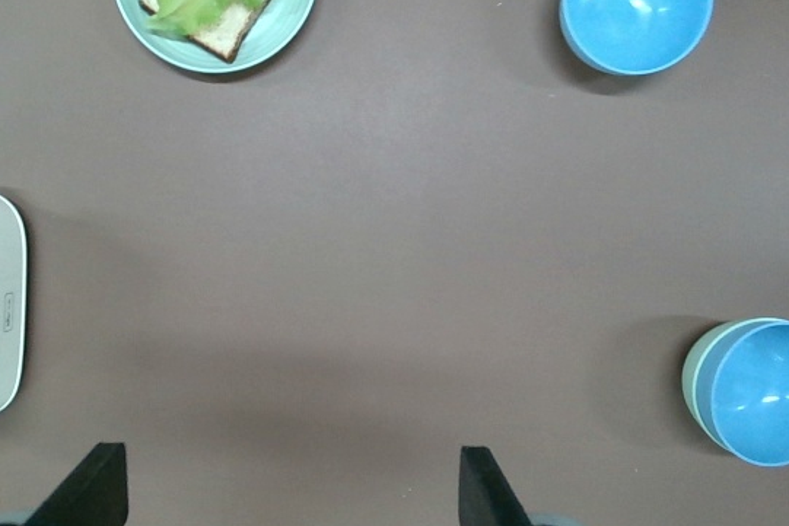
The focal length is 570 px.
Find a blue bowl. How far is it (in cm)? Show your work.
Position in the image: (757, 392)
Edges: (737, 322), (737, 456)
Span in pixels = 456 - 322 = 134 px
True span ~ 12.9 cm
Distance from the camera = focal length * true span / span in pixels = 570 * 12.9 / 134 = 54.9 cm
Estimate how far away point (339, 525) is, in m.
0.591
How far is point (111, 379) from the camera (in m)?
0.587
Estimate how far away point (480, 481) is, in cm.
12.8
